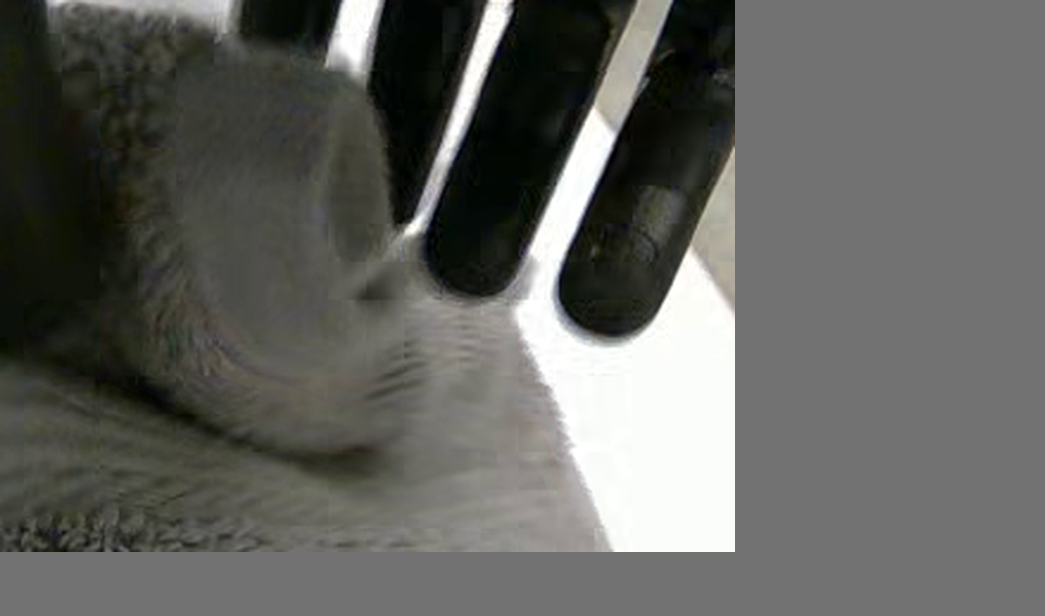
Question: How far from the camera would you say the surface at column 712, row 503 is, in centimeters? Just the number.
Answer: 43.9

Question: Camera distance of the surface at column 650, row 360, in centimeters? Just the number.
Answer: 50.1

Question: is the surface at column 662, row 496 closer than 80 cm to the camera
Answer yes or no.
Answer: Yes

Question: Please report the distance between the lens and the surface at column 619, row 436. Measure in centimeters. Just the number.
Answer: 42.0

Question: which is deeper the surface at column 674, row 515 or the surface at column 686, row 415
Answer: surface at column 686, row 415

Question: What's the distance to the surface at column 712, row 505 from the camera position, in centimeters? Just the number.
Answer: 43.8

